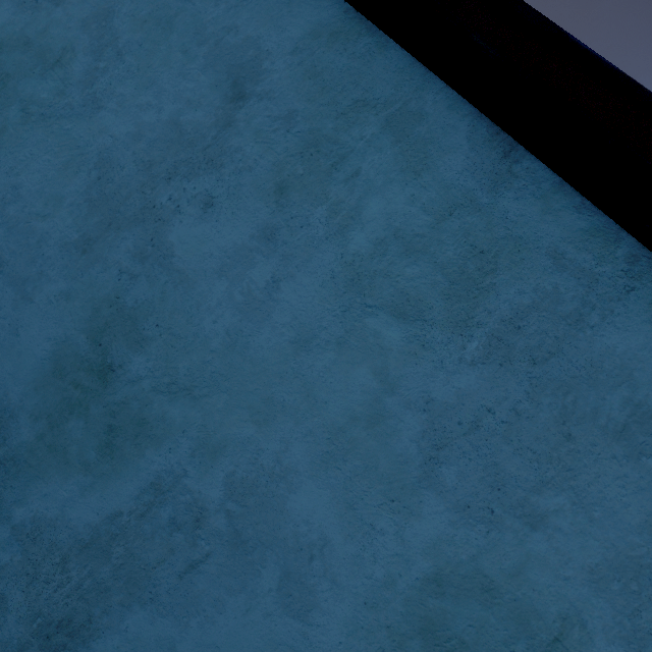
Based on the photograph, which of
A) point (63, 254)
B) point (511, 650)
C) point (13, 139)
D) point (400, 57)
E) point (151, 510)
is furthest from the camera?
point (13, 139)

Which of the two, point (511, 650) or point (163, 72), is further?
point (163, 72)

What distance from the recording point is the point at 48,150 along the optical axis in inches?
48.7

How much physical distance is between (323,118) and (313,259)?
49 centimetres

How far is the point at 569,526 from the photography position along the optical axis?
845 mm

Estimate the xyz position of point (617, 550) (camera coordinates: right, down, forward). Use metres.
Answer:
(0.74, 0.57, 0.82)

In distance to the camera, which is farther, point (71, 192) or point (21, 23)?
point (21, 23)

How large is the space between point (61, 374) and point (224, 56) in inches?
49.6

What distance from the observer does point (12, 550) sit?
1050 mm

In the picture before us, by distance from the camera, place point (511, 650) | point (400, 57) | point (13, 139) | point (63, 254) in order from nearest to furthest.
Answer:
point (511, 650) < point (400, 57) < point (63, 254) < point (13, 139)

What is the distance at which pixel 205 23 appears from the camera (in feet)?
3.97

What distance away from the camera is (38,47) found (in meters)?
1.31

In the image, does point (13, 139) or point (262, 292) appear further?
point (13, 139)

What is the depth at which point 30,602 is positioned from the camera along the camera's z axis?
1020mm

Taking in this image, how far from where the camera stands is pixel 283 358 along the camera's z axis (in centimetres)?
101

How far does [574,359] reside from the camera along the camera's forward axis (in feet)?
2.93

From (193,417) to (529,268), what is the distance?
3.62 ft

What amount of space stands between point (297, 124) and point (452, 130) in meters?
0.50

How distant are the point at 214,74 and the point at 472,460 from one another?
1.54 m

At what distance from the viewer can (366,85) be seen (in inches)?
42.8

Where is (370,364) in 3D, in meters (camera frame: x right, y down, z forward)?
(0.13, 0.11, 0.97)

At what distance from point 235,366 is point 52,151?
3.64ft

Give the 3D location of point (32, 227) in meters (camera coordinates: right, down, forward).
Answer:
(-1.08, -0.36, 1.20)
